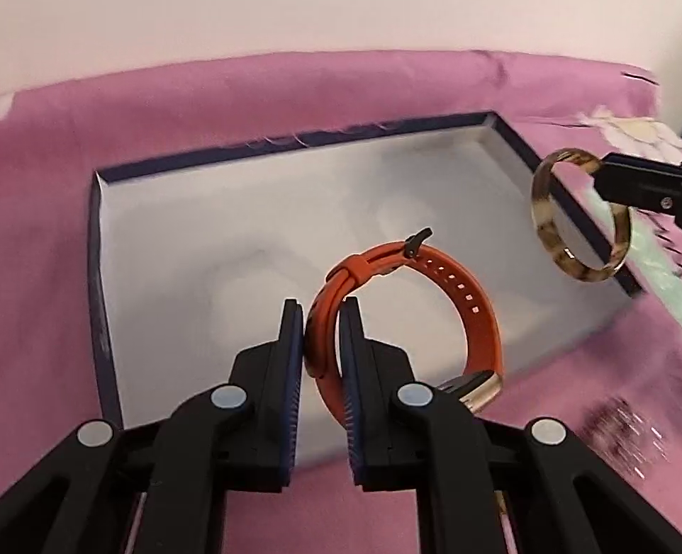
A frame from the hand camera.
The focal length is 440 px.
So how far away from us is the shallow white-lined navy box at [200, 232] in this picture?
24.5 centimetres
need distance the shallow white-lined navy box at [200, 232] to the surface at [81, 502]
20.9 centimetres
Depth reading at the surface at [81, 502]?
5.0 centimetres
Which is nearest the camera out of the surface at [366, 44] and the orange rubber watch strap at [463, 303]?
the orange rubber watch strap at [463, 303]
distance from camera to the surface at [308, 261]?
24.7 centimetres
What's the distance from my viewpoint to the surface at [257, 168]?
26.8 centimetres
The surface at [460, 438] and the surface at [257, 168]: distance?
23.4 centimetres
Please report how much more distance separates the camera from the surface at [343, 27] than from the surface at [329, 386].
18.3 centimetres
